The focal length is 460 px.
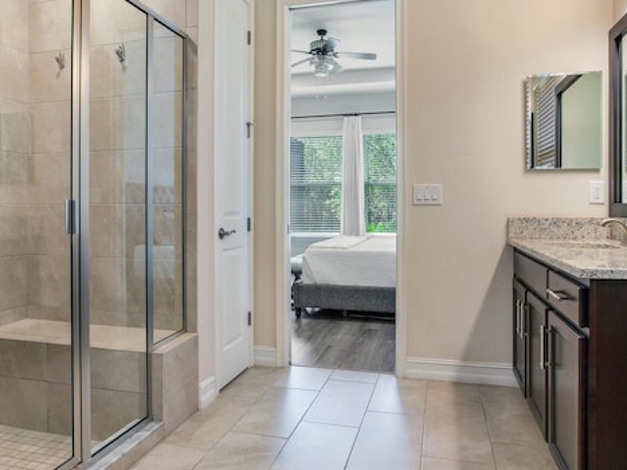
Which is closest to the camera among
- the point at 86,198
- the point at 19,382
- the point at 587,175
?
the point at 86,198

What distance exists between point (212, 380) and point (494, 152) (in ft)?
6.92

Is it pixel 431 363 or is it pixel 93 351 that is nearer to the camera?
pixel 93 351

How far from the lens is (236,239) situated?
9.60ft

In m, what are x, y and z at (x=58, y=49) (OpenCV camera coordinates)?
(-1.20, -0.87, 2.13)

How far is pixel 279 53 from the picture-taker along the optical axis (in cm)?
305

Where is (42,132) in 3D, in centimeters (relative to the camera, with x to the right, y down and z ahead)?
(-130, -49, 220)

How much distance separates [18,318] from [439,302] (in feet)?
7.73

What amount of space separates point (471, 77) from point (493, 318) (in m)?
1.47

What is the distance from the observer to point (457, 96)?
110 inches

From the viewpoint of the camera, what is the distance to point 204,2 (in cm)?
244

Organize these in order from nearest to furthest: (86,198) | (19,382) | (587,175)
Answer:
(86,198)
(19,382)
(587,175)

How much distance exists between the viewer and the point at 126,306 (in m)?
2.29

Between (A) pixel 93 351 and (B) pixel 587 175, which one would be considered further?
(B) pixel 587 175

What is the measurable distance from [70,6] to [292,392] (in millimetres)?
2235

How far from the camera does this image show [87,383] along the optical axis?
1903 mm

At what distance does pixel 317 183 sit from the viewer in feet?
24.0

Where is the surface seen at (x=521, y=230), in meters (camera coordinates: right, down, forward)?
(1.22, -0.03, 2.74)

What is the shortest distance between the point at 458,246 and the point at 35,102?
2.46m

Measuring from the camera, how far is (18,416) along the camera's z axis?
7.32 ft

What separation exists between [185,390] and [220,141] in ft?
4.42

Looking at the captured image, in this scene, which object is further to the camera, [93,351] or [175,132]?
[175,132]

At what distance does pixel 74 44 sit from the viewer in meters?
1.88
